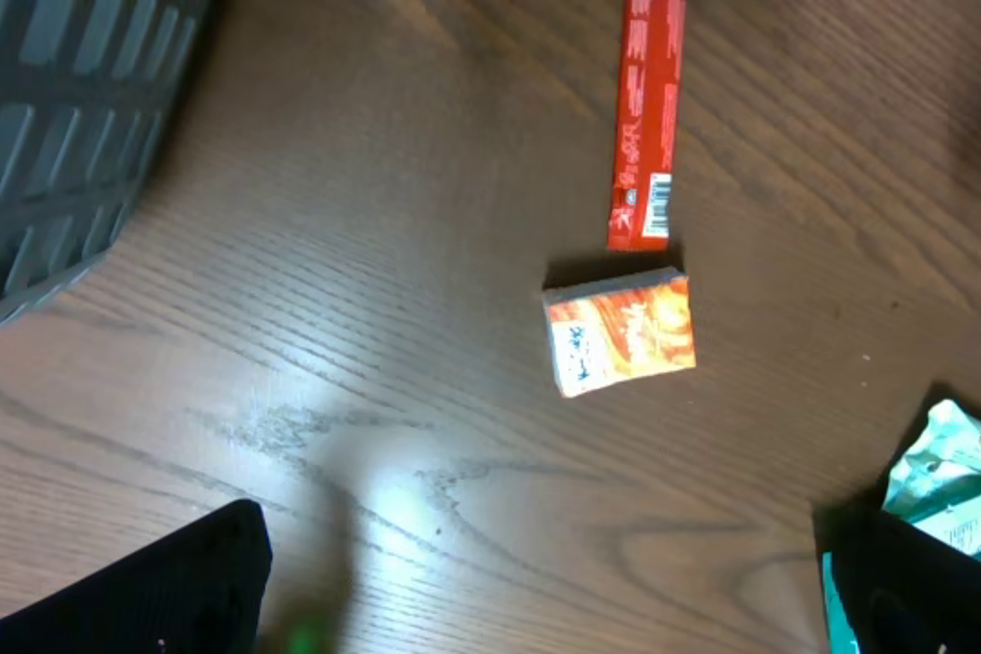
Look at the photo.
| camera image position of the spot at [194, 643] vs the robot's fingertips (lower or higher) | Lower |
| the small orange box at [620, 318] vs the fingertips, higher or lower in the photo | Higher |
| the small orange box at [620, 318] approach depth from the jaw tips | 19.5cm |
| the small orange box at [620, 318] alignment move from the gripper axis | Right 3.7cm; down 5.3cm |
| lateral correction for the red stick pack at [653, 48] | Right |
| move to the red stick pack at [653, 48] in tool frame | Right 5.2cm; up 6.9cm; forward 24.2cm |
